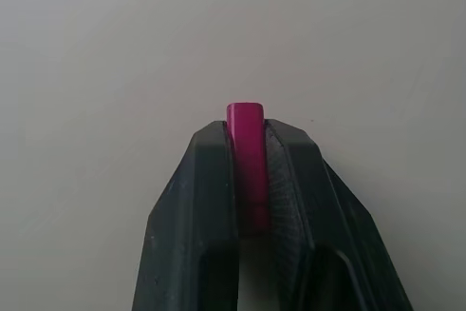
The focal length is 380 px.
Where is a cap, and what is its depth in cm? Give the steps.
Pixel: (248, 151)
Edges: (244, 103), (253, 232)
Span in pixels = √((253 - 244)² + (232 - 103)²) = 129 px
True span ≈ 3.0 cm
Distance = focal length × true span / span in pixels = 380 × 3.0 / 129 = 8.8 cm
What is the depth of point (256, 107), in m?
0.092
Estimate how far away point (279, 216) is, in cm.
7.3
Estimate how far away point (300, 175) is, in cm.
6.9
